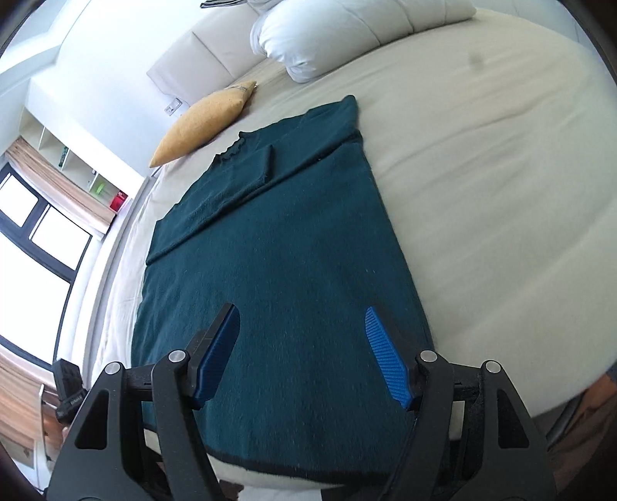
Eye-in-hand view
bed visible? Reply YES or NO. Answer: YES.
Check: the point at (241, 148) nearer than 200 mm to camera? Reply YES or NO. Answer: NO.
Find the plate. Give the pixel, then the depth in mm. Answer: I can't find the plate in this picture.
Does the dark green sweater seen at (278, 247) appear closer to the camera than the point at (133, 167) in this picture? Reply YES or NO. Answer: YES.
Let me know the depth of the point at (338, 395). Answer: 151 mm or so.
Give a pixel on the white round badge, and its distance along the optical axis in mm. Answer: This image doesn't seem to have a white round badge in it.
